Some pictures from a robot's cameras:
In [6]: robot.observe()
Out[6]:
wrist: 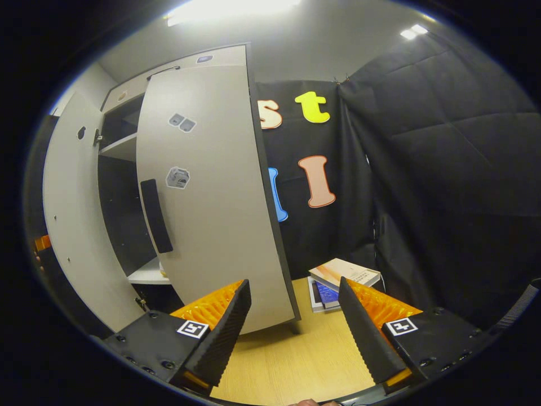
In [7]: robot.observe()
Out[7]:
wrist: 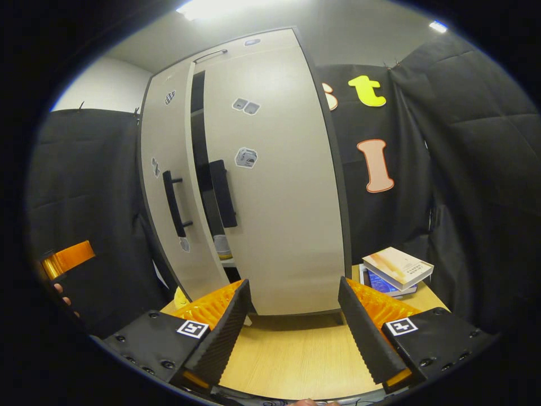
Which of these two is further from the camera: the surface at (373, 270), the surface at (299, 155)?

surface at (373, 270)

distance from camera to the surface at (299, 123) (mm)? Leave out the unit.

301

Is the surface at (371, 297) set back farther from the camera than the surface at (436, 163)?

No.

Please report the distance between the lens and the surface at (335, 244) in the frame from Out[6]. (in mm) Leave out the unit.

983

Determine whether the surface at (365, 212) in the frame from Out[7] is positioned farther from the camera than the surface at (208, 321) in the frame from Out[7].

Yes.

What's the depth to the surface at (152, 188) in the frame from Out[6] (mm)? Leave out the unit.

286

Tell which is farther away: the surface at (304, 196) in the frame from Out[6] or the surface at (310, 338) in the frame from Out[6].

surface at (304, 196) in the frame from Out[6]

